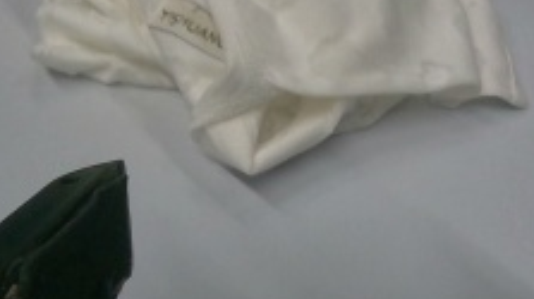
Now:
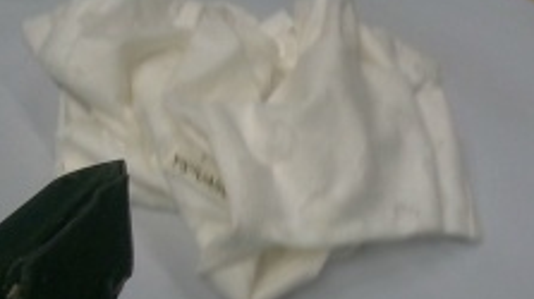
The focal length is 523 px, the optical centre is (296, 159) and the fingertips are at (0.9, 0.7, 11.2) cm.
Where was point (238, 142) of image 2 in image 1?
out of view
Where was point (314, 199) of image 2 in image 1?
[326, 46]
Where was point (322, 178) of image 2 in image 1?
[334, 23]
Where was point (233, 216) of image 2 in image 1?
[228, 59]
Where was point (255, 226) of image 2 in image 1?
[254, 68]
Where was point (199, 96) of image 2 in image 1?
out of view
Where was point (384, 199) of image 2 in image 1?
[408, 53]
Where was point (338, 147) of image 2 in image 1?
out of view
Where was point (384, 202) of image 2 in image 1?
[409, 56]
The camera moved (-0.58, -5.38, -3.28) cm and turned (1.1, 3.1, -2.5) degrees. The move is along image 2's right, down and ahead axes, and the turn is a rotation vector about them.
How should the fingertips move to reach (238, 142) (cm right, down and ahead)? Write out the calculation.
Match in image 1: out of view, so can't triangulate
Depth by eye ≈ 22.3 cm
Right of the camera = (x - centre x) × depth / focal length = (238 - 296) × 22.3 / 523 = -2.5 cm
Down from the camera = (y - centre y) × depth / focal length = (142 - 159) × 22.3 / 523 = -0.7 cm
From the fingertips = (right, down, depth) - fingertips = (-2.5, -0.7, 22.3) - (0.9, 0.7, 11.2) = (-3.4, -1.4, 11.1) cm
Between the fingers? no
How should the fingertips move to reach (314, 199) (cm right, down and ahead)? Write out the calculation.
Match in image 1: (326, 46)
Lens distortion: small
Corrected for the turn = (326, 46) rotated by (-1.1, -3.1, 2.5) degrees = (302, 57)
Shift in y = 57 - 199 = -142 px
Pixels from centre = 57 - 159 = -102 px
Depth = (focal length × move down - pixels from centre × move ahead) / shift = (523 × (-5.38) - (-102) × (-3.28)) / (-142) = (-2813.74 - 334.56) / (-142) = -3148.3 / (-142) = 22.2 cm
Right of the camera = (x - centre x) × depth / focal length = (314 - 296) × 22.2 / 523 = 0.8 cm
Down from the camera = (y - centre y) × depth / focal length = (199 - 159) × 22.2 / 523 = 1.7 cm
From the fingertips = (right, down, depth) - fingertips = (0.8, 1.7, 22.2) - (0.9, 0.7, 11.2) = (-0.1, 1.0, 11.0) cm
Between the fingers? no
